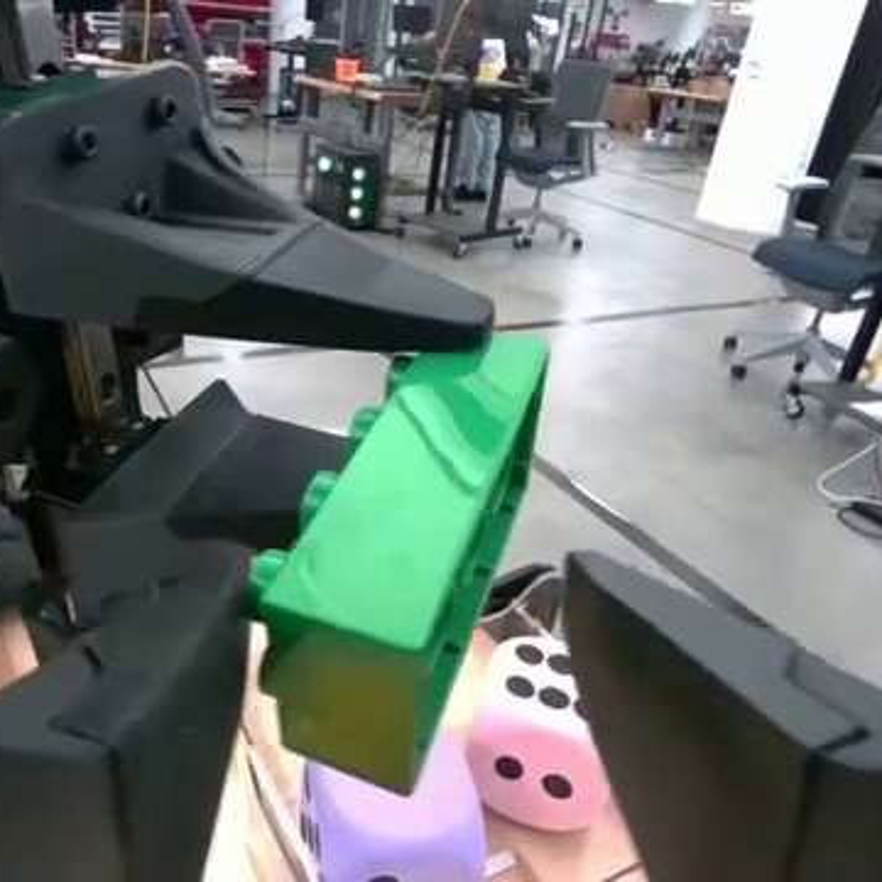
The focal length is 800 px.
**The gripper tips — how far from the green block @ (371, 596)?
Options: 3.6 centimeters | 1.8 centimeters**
1.8 centimeters

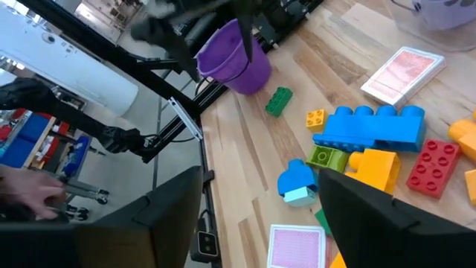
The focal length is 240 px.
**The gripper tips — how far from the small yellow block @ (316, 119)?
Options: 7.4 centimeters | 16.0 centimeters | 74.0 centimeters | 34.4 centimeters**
34.4 centimeters

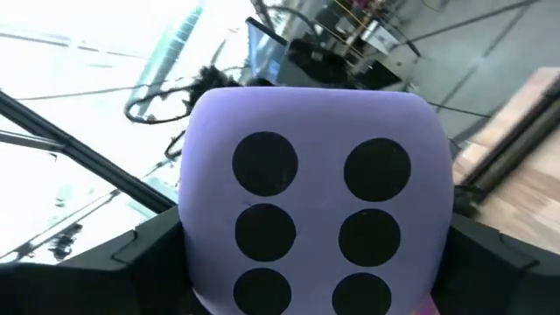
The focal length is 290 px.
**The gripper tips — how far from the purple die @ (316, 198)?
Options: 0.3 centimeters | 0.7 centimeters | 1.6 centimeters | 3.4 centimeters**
3.4 centimeters

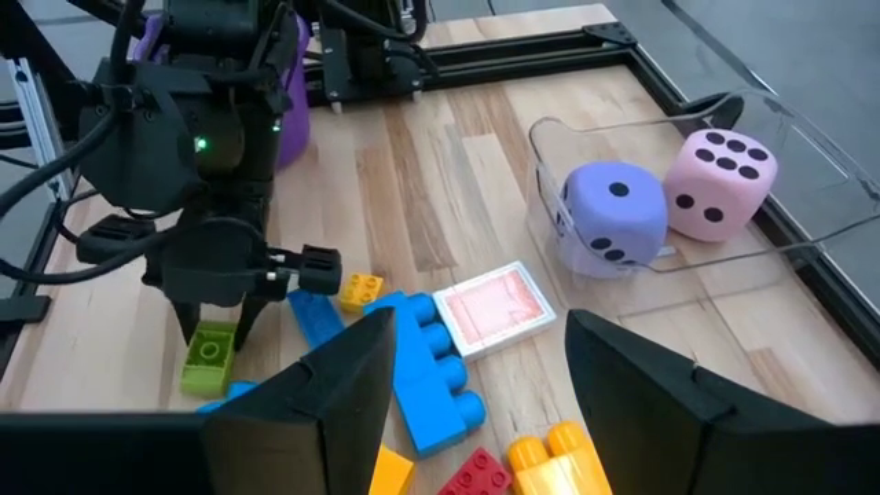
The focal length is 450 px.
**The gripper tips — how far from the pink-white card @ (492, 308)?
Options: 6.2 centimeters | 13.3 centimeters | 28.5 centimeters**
28.5 centimeters

